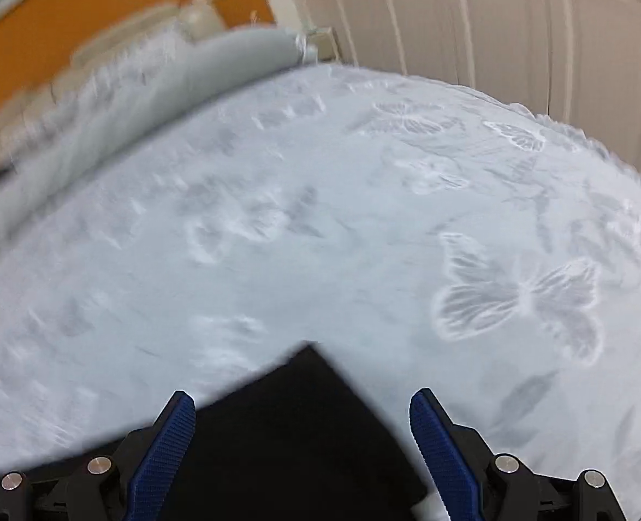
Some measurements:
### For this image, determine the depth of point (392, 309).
In camera coordinates, point (392, 309) has a depth of 215 mm.

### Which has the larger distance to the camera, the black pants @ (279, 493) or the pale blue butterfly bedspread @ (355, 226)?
Between the black pants @ (279, 493) and the pale blue butterfly bedspread @ (355, 226), the object deeper in the scene is the pale blue butterfly bedspread.

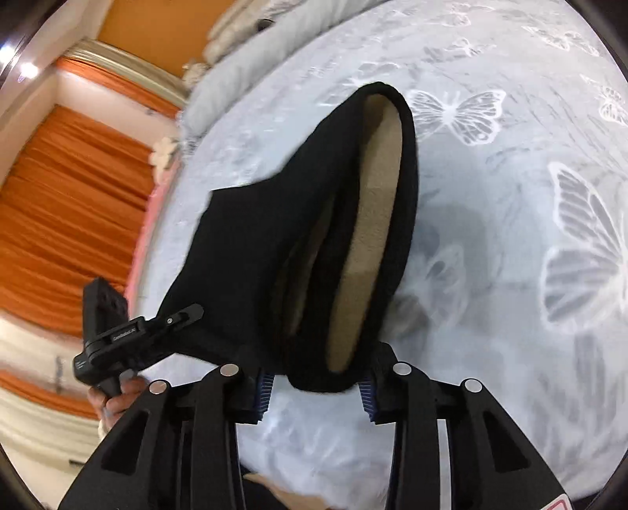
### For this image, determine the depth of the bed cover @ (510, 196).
In camera coordinates, the bed cover @ (510, 196) has a depth of 120 mm.

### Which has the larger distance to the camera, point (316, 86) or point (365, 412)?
Between point (316, 86) and point (365, 412), the object deeper in the scene is point (316, 86).

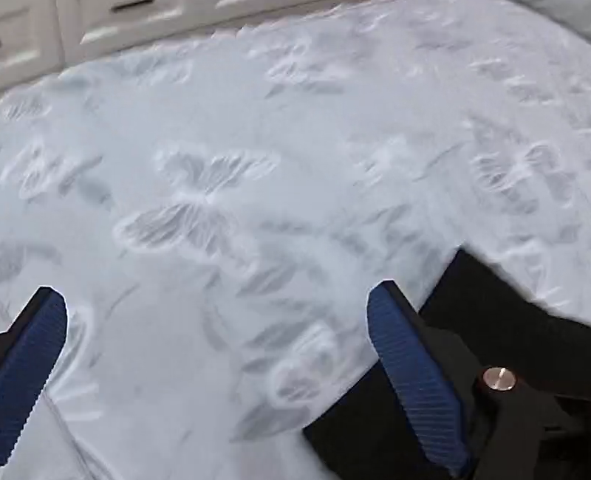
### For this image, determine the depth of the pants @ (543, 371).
In camera coordinates, the pants @ (543, 371) has a depth of 256 mm.

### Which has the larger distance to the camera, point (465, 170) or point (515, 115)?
Between point (465, 170) and point (515, 115), the object deeper in the scene is point (515, 115).

